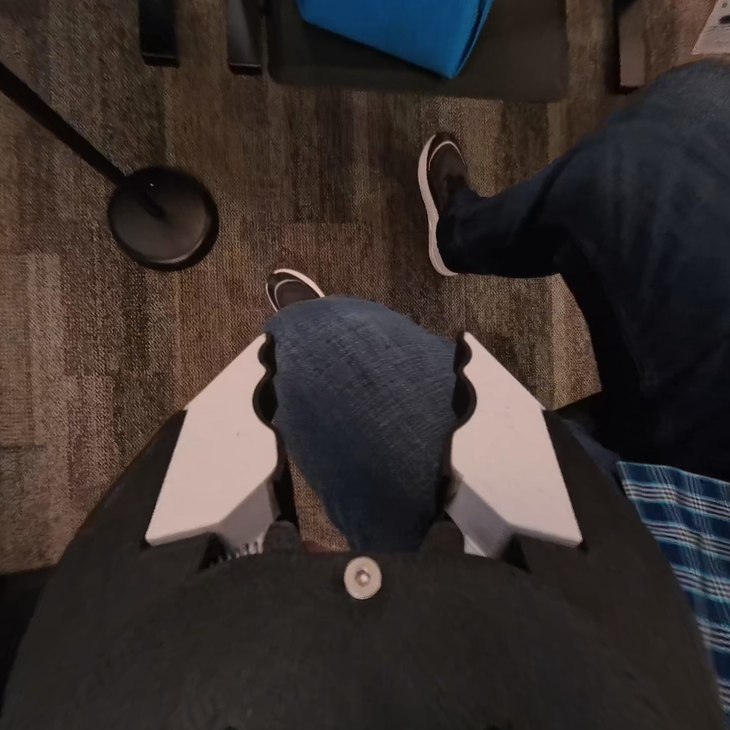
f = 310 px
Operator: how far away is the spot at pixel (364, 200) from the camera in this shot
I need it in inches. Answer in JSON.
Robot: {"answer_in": 31.3}
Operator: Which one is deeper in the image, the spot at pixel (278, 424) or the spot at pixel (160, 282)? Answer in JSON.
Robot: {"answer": "spot at pixel (160, 282)"}
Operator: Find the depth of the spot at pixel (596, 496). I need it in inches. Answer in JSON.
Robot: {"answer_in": 2.6}
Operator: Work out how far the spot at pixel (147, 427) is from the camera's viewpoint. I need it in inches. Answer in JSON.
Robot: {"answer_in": 29.2}
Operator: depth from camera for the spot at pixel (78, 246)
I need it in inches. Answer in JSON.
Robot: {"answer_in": 28.6}
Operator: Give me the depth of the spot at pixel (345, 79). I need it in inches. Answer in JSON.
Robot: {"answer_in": 30.7}
